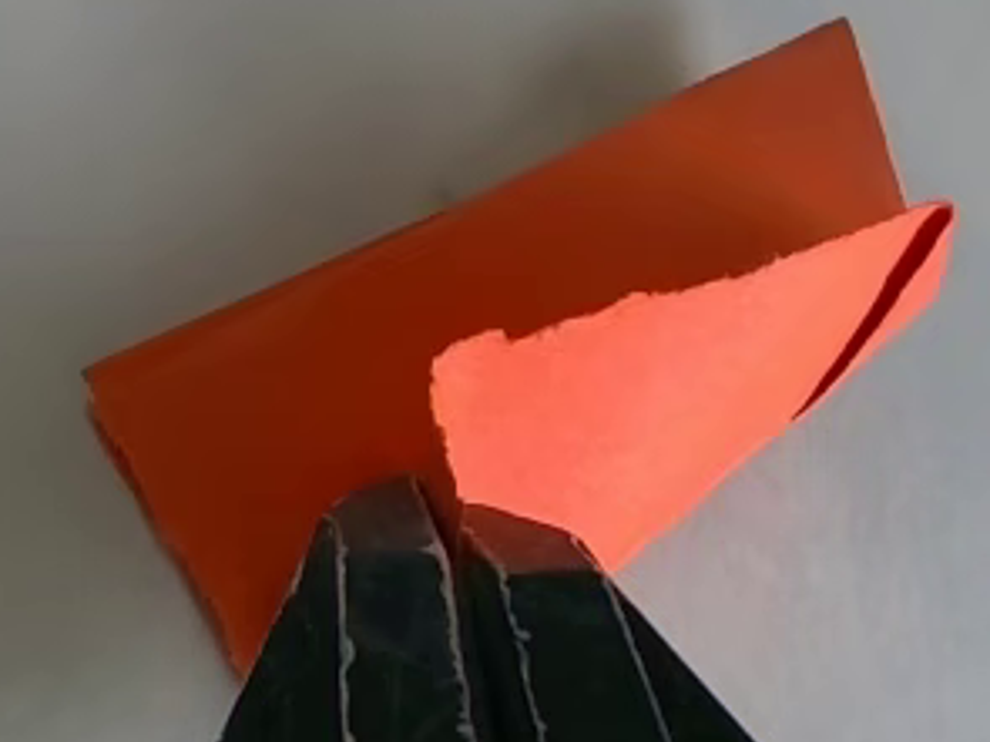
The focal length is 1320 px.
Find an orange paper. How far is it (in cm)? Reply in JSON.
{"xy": [568, 350], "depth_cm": 11.5}
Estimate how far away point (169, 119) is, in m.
0.128
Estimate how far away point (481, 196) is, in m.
0.149
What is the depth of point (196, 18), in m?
0.136
